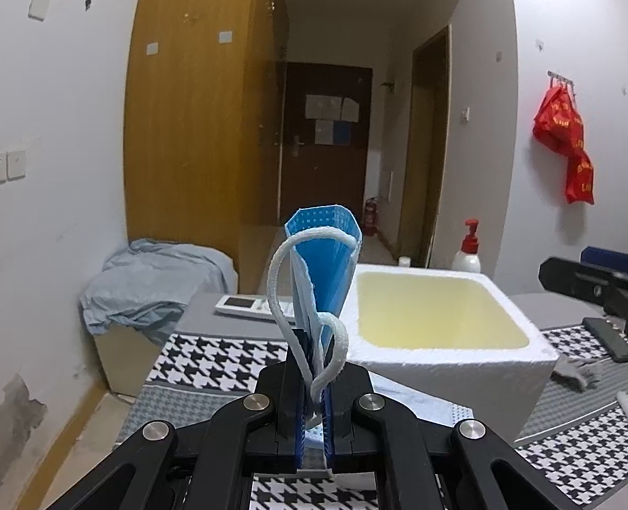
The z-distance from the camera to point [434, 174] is 2.39 m.
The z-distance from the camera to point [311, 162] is 3.86 m.
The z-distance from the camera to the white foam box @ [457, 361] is 0.19 m.
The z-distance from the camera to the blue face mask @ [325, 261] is 0.09 m.
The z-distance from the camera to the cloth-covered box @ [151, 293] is 1.09 m.
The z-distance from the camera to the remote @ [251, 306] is 0.56 m.
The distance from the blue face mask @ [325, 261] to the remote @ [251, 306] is 0.49 m.
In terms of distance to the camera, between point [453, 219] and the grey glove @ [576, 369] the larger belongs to point [453, 219].
